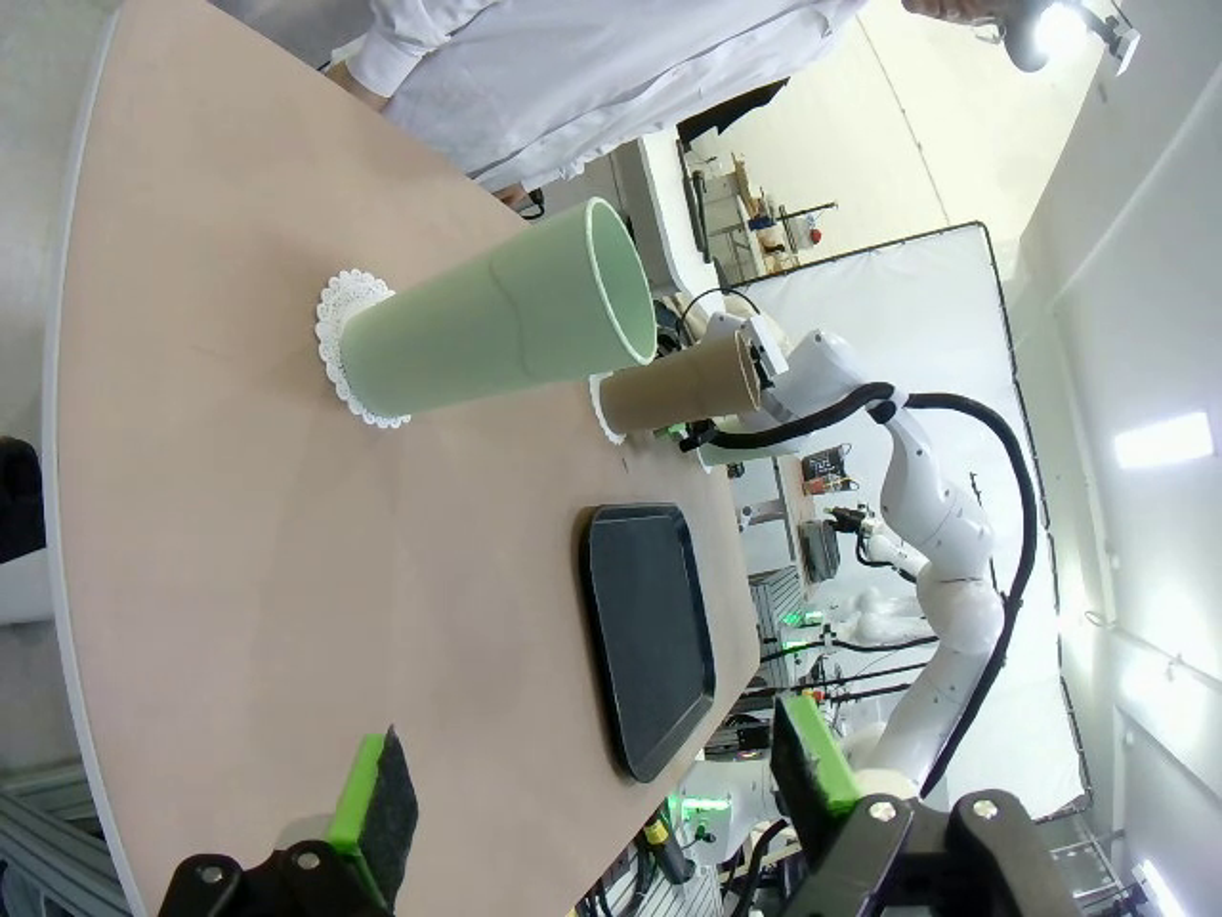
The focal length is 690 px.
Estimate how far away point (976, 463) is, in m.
3.36
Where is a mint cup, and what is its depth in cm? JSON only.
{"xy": [554, 306], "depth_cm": 30.6}
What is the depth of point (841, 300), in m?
3.51
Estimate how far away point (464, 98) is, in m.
0.69
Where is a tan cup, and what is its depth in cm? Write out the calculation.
Location: (707, 381)
Edge pixels: (599, 400), (753, 369)
Span in the image = √((753 − 599)² + (400 − 369)²) = 157 px
Real span ≈ 16.6 cm
Depth = focal length × real span ÷ span in the image = 690 × 16.6 ÷ 157 = 73.0 cm
